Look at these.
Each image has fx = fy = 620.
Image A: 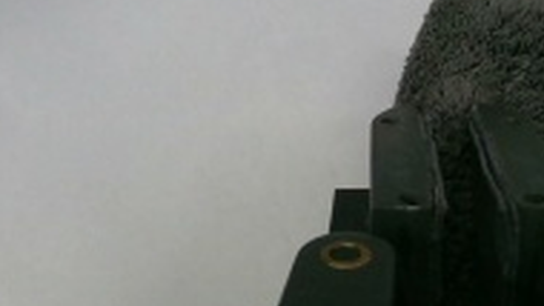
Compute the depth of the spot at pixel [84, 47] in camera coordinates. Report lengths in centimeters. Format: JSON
{"estimate_cm": 20.4}
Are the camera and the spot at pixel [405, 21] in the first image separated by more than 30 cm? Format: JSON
{"estimate": false}
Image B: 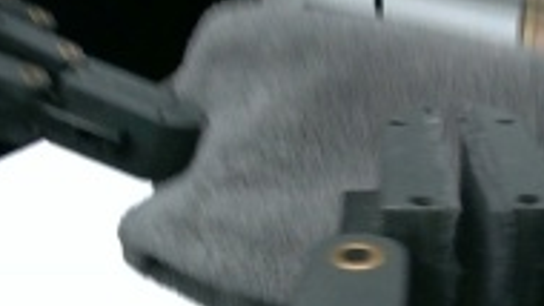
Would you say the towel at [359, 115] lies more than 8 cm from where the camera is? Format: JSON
{"estimate": true}
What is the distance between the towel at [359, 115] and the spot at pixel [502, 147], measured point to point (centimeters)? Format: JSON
{"estimate_cm": 9.2}
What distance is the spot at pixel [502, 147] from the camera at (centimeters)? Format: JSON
{"estimate_cm": 9.0}
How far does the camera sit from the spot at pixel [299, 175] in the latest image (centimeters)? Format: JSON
{"estimate_cm": 18.1}
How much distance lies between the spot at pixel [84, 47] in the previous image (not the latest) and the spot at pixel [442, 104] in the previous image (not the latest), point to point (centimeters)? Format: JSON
{"estimate_cm": 13.8}
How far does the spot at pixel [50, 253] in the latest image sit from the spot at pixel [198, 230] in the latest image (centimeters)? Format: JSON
{"estimate_cm": 41.6}
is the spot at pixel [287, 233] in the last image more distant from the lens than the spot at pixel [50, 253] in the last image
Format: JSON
{"estimate": false}
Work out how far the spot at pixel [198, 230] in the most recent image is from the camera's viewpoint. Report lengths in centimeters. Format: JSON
{"estimate_cm": 18.7}
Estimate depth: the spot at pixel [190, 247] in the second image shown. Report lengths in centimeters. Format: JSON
{"estimate_cm": 18.5}
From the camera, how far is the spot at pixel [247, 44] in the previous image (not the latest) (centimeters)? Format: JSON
{"estimate_cm": 18.3}
